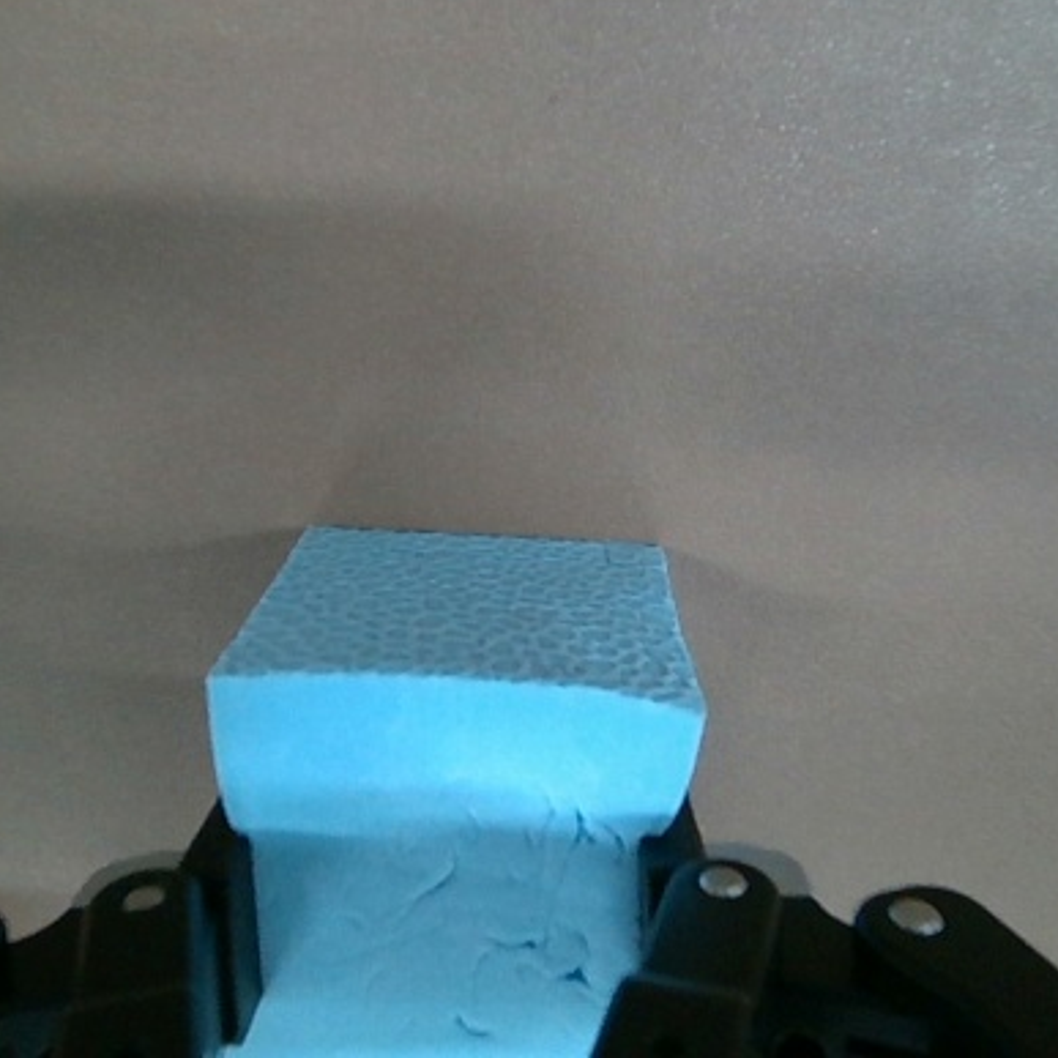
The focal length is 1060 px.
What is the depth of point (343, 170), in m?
0.166
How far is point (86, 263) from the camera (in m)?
0.170
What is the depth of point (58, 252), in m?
0.170
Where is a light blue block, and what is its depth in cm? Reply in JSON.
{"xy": [457, 717], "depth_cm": 11.8}
